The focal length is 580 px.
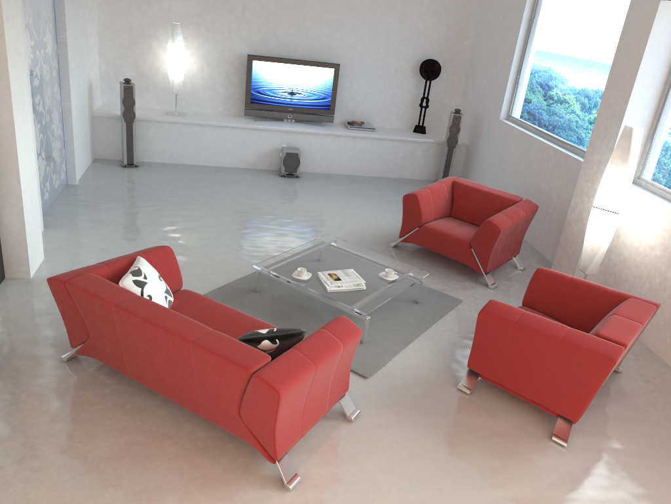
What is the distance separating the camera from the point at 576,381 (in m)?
3.72

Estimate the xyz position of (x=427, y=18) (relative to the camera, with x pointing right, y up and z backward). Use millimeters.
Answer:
(1387, 3520, -8757)

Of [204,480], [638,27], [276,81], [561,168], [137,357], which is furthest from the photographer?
[276,81]

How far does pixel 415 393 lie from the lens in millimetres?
4119

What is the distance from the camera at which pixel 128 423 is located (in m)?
3.52

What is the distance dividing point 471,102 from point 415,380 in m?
5.90

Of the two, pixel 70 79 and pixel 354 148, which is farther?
pixel 354 148

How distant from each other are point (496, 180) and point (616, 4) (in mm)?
2718

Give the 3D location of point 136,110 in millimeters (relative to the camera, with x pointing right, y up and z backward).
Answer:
(-2862, 2032, -8363)

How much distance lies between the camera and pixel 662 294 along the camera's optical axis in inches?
196

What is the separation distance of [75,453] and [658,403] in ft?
13.2

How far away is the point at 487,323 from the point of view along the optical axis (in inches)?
158

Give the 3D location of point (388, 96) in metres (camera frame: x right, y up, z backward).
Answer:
(0.84, 2.45, -9.16)

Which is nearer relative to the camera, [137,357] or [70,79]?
[137,357]

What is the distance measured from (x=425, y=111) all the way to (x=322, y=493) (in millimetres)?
7041

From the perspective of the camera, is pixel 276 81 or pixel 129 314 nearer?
pixel 129 314

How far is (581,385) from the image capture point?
146 inches

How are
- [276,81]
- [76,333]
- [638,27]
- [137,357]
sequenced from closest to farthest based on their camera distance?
[137,357], [76,333], [638,27], [276,81]

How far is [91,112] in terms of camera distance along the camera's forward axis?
7898mm

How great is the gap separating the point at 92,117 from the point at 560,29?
20.2ft

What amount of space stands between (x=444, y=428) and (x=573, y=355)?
94 cm

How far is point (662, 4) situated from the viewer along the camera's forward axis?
487cm

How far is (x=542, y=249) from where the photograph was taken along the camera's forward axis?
6.84 metres
